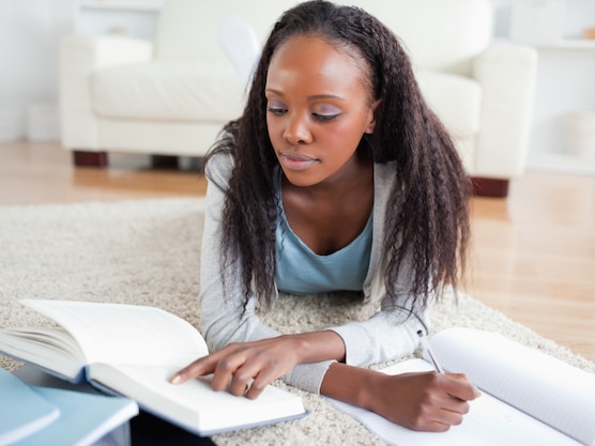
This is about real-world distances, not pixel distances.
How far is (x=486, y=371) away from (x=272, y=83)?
1.74ft

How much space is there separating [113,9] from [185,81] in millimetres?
1577

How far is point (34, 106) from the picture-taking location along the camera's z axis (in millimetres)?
4065

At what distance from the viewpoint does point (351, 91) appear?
937 millimetres

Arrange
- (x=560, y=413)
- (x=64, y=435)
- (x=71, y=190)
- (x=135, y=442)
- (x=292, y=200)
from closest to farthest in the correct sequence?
(x=64, y=435) → (x=135, y=442) → (x=560, y=413) → (x=292, y=200) → (x=71, y=190)

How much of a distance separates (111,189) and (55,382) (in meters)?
1.90

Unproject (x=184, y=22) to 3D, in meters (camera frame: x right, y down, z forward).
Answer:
(-0.58, -1.03, 3.36)

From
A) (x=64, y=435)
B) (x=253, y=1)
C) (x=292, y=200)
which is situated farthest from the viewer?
(x=253, y=1)

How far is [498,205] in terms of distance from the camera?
99.7 inches

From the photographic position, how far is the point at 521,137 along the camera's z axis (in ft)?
8.51

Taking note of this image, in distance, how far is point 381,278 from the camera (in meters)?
1.15

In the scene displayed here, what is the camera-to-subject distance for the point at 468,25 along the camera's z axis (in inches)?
118

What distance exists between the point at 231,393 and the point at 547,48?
3.41 meters

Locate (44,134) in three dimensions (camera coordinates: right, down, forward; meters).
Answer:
(-1.58, -0.55, 4.09)

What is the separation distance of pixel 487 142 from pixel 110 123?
1651 millimetres

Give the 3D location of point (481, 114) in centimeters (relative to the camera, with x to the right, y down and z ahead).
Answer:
(73, -43, 259)

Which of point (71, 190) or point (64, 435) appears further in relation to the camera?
point (71, 190)

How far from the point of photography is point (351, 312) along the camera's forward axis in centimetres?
130

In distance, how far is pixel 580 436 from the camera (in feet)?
2.72

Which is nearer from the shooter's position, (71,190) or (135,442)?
(135,442)

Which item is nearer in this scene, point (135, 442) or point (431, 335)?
point (135, 442)

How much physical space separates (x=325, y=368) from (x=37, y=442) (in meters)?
0.42

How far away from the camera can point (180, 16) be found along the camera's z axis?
3373 millimetres
